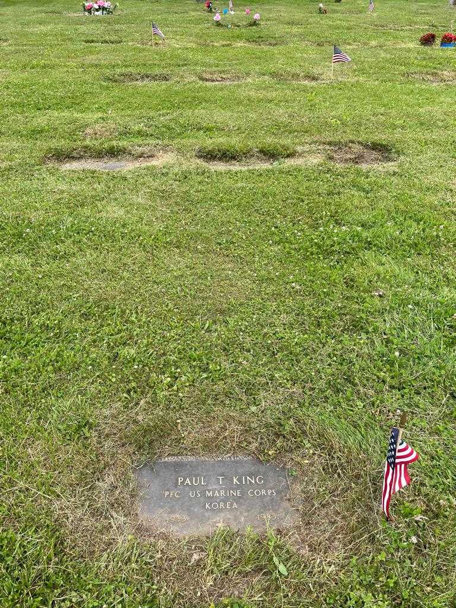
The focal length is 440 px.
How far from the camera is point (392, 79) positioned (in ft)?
37.6

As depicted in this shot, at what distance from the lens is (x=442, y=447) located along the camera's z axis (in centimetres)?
310

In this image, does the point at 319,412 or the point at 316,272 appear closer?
the point at 319,412

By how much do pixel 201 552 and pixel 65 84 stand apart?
11.5 meters

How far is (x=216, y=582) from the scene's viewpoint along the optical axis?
2494 millimetres

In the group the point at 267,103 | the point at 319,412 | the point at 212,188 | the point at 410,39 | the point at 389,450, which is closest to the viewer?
the point at 389,450

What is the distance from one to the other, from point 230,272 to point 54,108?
7098 millimetres

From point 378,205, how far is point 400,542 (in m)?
4.28

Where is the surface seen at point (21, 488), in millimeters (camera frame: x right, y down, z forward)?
(-1375, 1229, 2893)

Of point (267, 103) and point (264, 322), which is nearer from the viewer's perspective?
point (264, 322)

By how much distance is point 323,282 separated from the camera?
4586 millimetres

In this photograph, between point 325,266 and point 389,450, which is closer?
point 389,450

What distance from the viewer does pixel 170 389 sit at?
3.54 m

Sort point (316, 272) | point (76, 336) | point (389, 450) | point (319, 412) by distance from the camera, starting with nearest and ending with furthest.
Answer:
point (389, 450)
point (319, 412)
point (76, 336)
point (316, 272)

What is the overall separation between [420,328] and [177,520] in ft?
8.87

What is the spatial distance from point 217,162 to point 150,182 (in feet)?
4.38

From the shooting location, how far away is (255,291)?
4492 mm

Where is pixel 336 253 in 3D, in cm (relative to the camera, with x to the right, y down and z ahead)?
(125, -58, 503)

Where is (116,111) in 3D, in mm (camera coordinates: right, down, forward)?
(-2318, -4000, 9062)

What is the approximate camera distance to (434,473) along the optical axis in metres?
2.96

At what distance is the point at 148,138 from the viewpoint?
790cm

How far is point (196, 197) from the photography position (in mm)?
6105

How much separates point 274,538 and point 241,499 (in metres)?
0.33
